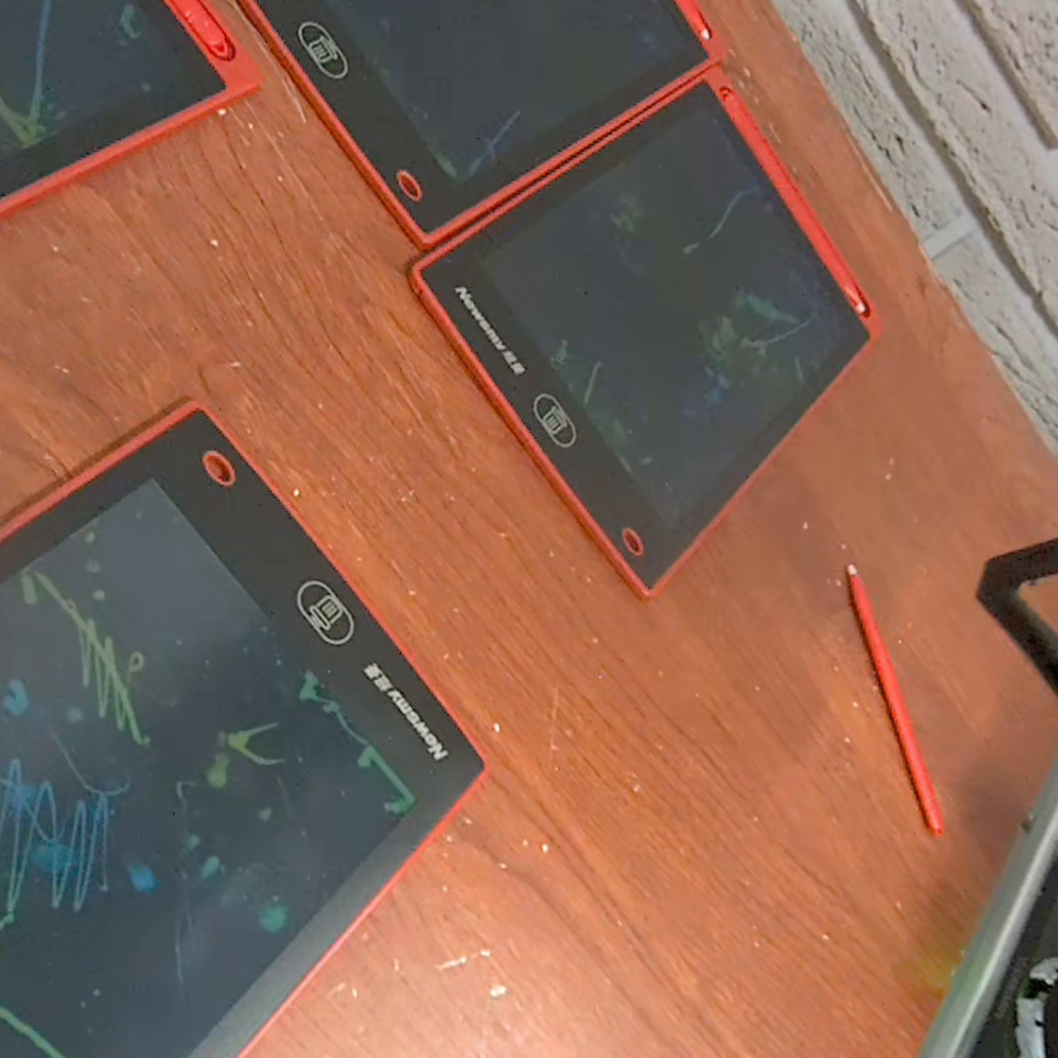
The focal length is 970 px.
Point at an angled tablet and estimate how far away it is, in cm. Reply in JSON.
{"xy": [653, 311], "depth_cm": 39.8}
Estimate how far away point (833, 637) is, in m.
0.414
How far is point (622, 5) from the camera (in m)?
0.429
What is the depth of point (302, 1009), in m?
0.275
